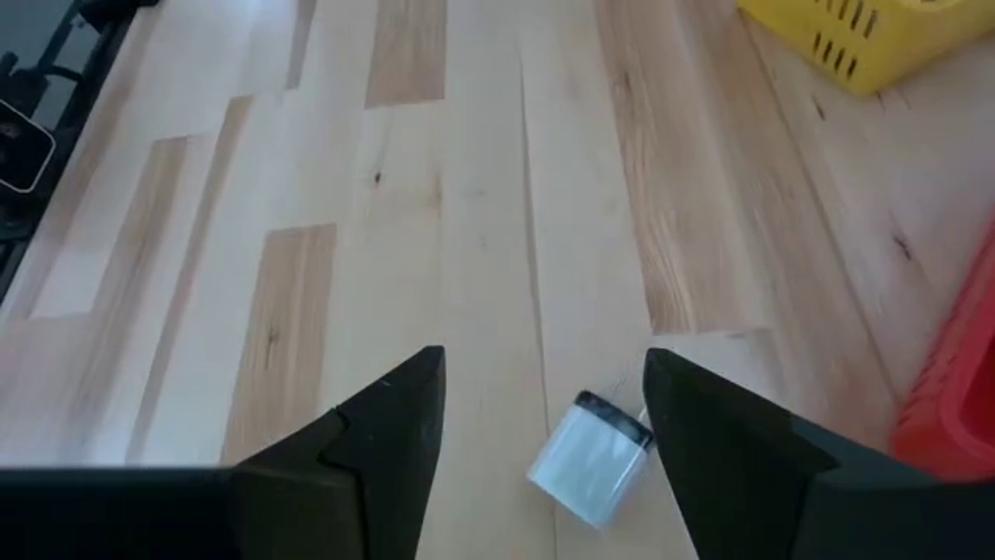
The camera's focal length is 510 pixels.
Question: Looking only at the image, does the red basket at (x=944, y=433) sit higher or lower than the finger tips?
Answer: lower

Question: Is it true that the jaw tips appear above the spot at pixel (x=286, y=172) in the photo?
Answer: no

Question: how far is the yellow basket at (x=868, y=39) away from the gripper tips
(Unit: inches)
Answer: about 8.3 inches

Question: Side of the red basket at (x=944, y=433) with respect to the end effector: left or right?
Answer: right

